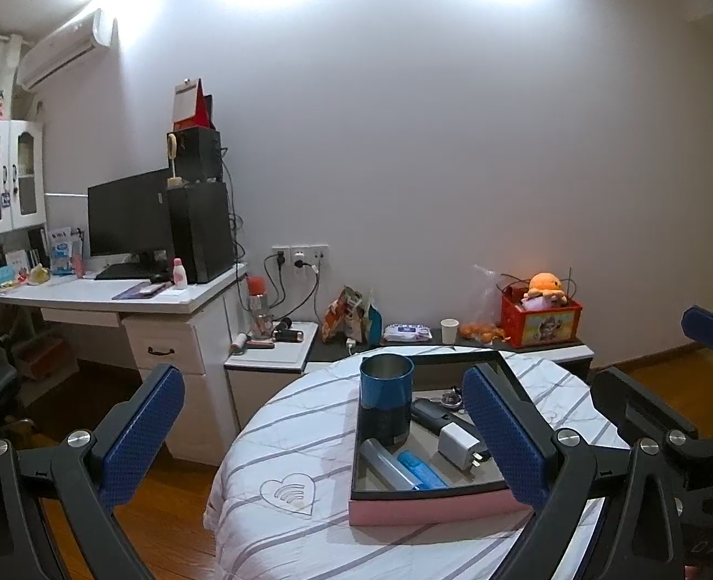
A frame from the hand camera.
Compute the depth of the point at (349, 219) in camera coordinates. Report lengths in m.

1.36 m

Compute the depth of the point at (76, 276) in camera coordinates. Report lengths in m.

1.31 m

Compute the depth of the point at (253, 483) in camera coordinates. Report lengths in m.

0.34 m

